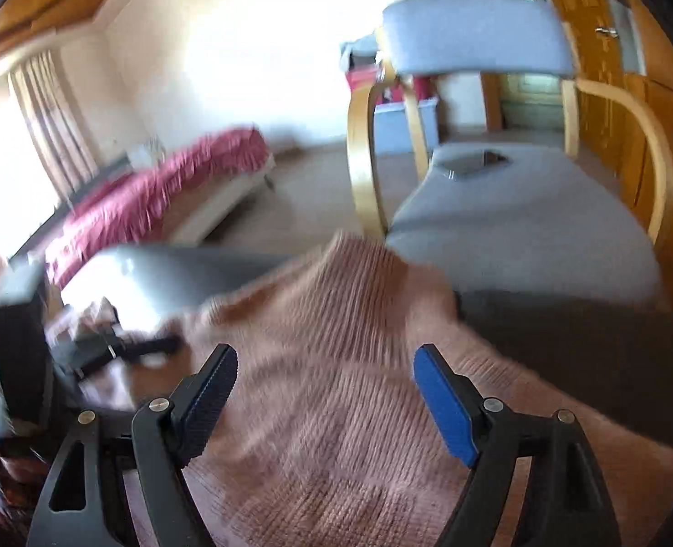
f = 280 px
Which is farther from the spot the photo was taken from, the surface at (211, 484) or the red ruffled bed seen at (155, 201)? the red ruffled bed seen at (155, 201)
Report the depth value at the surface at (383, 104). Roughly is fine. approximately 162 cm
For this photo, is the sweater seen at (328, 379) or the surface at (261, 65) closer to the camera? the sweater seen at (328, 379)
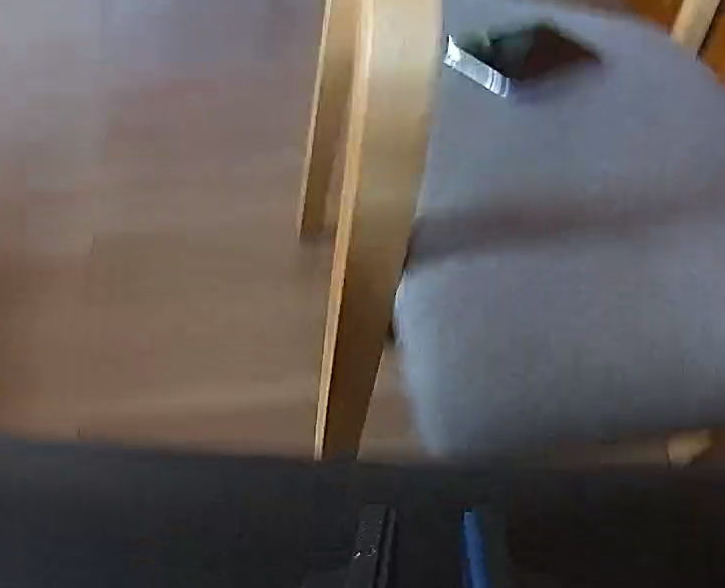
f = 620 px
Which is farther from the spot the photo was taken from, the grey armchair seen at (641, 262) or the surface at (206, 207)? the surface at (206, 207)
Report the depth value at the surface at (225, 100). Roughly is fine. approximately 122 cm
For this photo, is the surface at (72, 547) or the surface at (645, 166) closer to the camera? the surface at (72, 547)
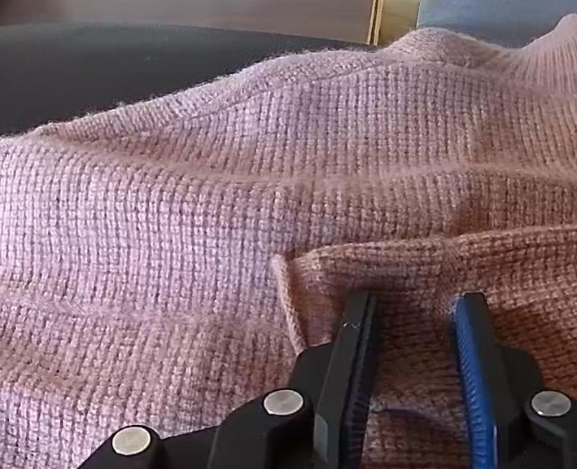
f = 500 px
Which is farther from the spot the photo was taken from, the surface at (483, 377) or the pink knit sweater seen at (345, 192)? the pink knit sweater seen at (345, 192)
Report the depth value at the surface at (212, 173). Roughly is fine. approximately 15 cm
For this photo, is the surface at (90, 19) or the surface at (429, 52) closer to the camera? the surface at (429, 52)
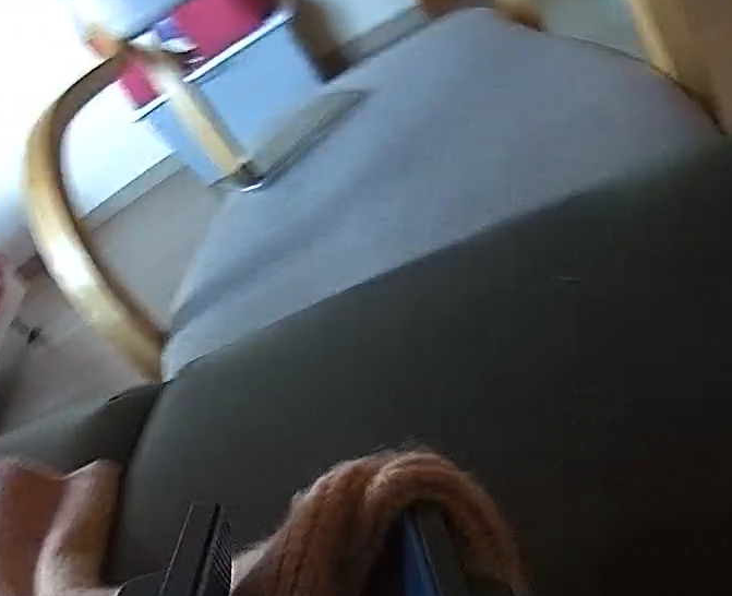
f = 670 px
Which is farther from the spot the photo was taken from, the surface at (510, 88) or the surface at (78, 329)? the surface at (78, 329)
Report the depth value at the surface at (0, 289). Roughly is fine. approximately 198 cm
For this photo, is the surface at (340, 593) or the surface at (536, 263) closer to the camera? the surface at (340, 593)
